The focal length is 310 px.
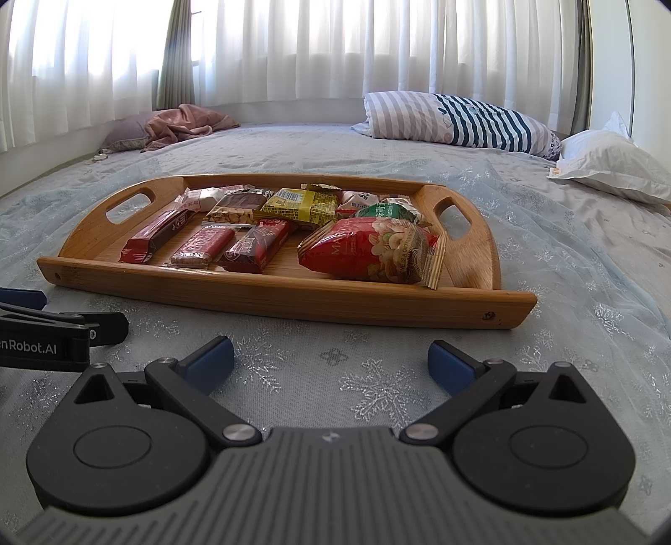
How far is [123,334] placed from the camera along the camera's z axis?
14.7 centimetres

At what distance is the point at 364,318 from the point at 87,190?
1.651ft

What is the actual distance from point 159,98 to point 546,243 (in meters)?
1.780

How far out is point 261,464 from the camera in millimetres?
45

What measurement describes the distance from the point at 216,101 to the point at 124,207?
152.1cm

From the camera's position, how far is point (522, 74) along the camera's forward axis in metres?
1.224

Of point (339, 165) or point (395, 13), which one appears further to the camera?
point (395, 13)

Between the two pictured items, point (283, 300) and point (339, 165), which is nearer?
point (283, 300)

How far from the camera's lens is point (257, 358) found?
0.148 metres

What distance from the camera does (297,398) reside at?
0.128 metres

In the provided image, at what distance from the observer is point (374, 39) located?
4.215 ft

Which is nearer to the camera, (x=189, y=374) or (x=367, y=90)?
(x=189, y=374)

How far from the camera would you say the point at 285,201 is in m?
0.279

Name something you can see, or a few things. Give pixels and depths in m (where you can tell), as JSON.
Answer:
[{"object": "white pillow", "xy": [608, 167]}, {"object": "yellow pack", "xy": [302, 205], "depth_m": 0.280}, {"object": "Biscoff pack", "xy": [206, 247], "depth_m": 0.220}, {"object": "red bar", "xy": [155, 241], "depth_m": 0.227}, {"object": "striped pillow", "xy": [457, 119], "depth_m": 1.064}, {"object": "red nut bag", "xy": [373, 249], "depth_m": 0.179}]

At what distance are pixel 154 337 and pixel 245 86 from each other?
68.43 inches

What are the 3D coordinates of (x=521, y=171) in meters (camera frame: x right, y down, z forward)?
(0.526, -0.267, 0.728)

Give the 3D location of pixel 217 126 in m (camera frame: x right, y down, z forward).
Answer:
(-0.573, -0.701, 1.371)

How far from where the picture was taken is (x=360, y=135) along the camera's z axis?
1087 millimetres
